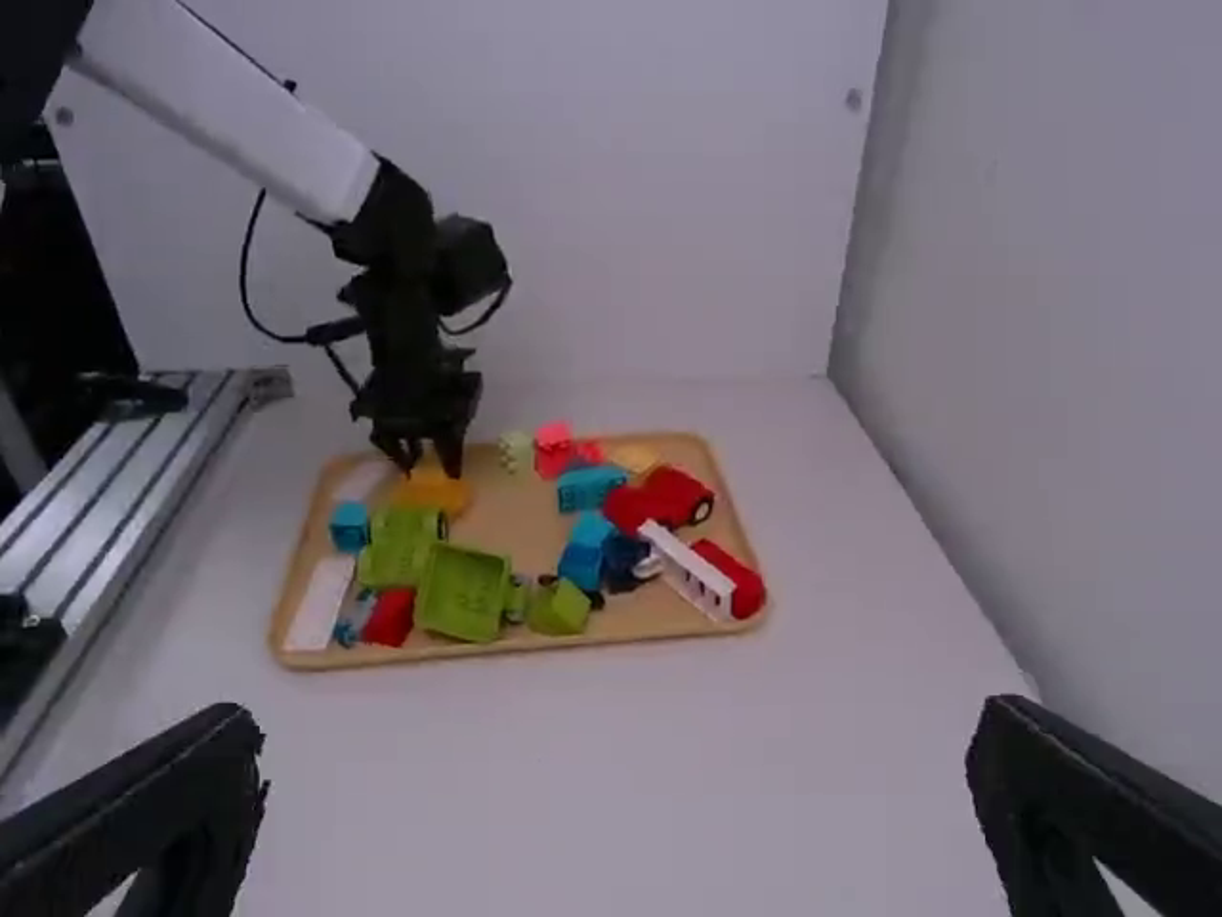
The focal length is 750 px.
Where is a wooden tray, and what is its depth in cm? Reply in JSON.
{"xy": [510, 520], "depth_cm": 67.2}
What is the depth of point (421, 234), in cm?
54.6
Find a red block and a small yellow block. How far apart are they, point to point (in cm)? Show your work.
Red block: pixel (392, 619), depth: about 54.5 cm
Small yellow block: pixel (426, 488), depth: about 67.1 cm
Gap across the image: about 9.3 cm
Depth gap = 67.1 - 54.5 = 12.6 cm
Distance = sqrt(gap across the image^2 + depth gap^2) = sqrt(9.3^2 + 12.6^2) = 15.7 cm
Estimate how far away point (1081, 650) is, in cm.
51.5
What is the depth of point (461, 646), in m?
0.543
